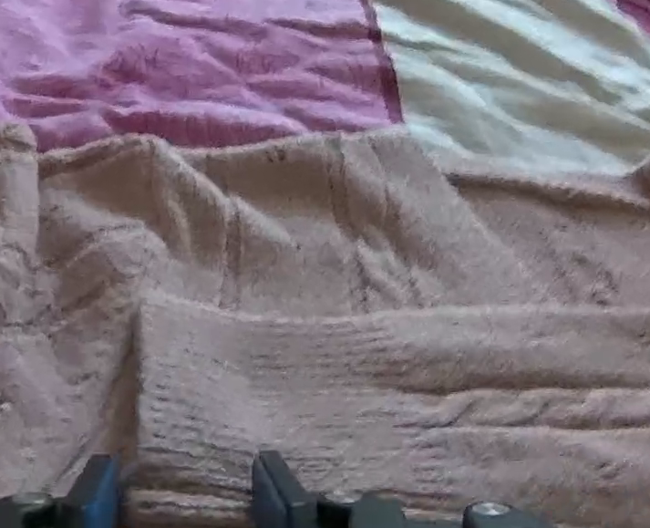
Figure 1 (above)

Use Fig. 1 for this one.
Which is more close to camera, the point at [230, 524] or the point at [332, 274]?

The point at [230, 524].

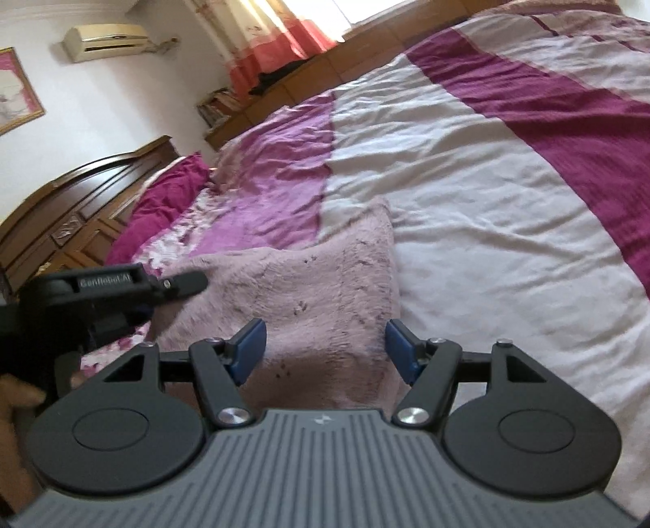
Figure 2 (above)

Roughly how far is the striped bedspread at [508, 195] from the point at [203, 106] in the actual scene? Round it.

Around 2.75m.

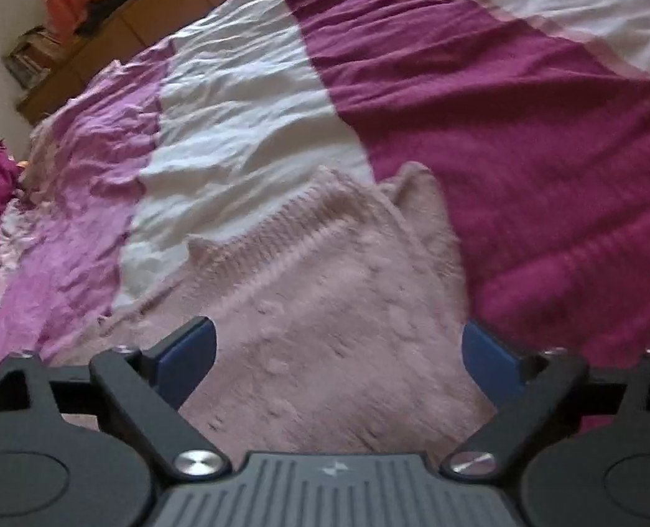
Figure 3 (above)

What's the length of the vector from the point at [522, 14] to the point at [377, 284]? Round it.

Around 0.28m.

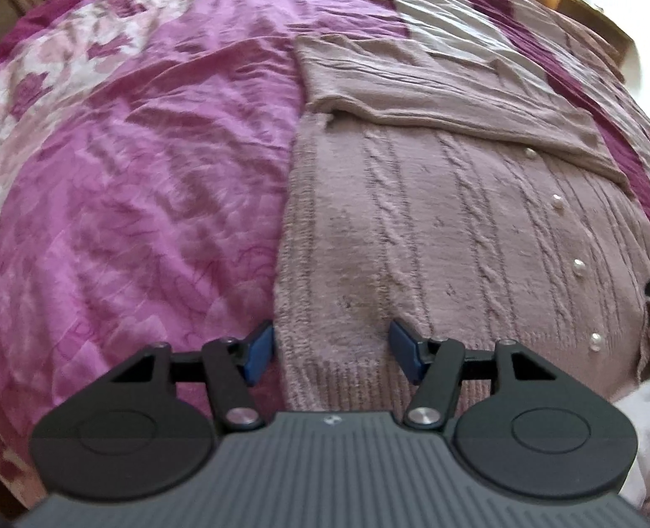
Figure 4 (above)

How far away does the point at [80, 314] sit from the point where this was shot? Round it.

Around 0.14m.

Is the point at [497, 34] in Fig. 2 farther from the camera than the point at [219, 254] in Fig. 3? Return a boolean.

True

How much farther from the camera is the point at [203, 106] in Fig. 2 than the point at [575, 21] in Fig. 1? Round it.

1.80m.

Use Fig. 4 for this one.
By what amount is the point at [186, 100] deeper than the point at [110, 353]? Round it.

Around 0.11m.

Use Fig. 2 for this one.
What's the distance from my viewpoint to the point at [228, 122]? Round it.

Around 2.24m.

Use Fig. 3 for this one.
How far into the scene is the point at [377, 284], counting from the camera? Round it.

Around 0.23m.

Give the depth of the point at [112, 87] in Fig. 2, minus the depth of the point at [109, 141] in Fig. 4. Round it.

1.27m.

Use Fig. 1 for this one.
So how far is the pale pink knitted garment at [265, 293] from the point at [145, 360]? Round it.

Around 0.06m.

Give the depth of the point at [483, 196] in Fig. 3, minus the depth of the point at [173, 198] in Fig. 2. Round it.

-0.83m.

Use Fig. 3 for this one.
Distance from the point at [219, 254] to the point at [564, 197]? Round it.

Around 0.24m.

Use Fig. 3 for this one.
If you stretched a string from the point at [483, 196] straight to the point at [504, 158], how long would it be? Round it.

Around 0.03m.

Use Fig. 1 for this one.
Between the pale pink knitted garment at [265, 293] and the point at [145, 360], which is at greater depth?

The pale pink knitted garment at [265, 293].

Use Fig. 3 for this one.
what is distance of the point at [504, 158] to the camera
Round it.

Around 0.25m.

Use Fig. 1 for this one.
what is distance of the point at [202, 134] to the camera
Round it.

Around 0.29m.

